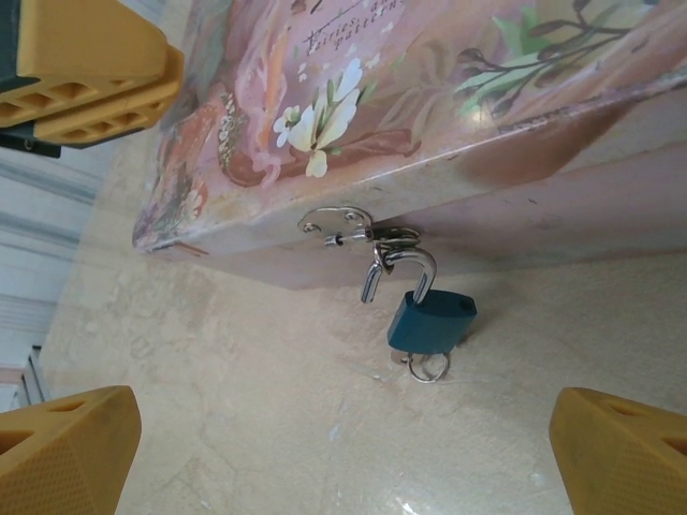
the 3d offset from hand to the hasp at (341, 225) in hand frame
Reply in plain English.
To get to the hasp at (341, 225): 0.1 cm left, 2.9 cm up and 3.4 cm forward.

Determine how far the end effector tips are from the padlock at (432, 320). Reply in plain English.
It measures 5.5 cm.

What direction, left or right, puts the gripper in line with the key at (428, 366)? Reply in plain English.
Pretty sure it's right.

Need the vertical delta between the gripper's pointing axis and the pink tin at (429, 97) in gripper coordinates. Reply in plain English.
Roughly 6.3 cm up.

can u tell if the pink tin at (429, 97) is left or right of gripper
Reply in plain English.
That's right.

